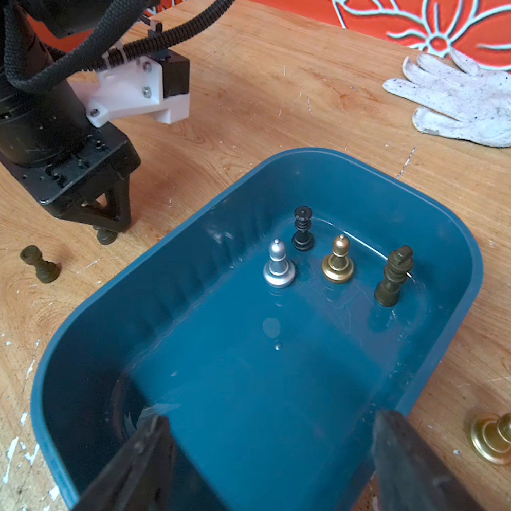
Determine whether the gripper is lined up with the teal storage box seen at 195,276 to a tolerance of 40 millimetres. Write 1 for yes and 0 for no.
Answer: 0
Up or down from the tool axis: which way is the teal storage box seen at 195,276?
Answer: down
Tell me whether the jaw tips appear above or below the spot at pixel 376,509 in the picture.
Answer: above
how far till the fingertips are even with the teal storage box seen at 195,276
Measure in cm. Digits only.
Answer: 15.7
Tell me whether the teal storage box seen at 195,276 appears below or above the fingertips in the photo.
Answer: above
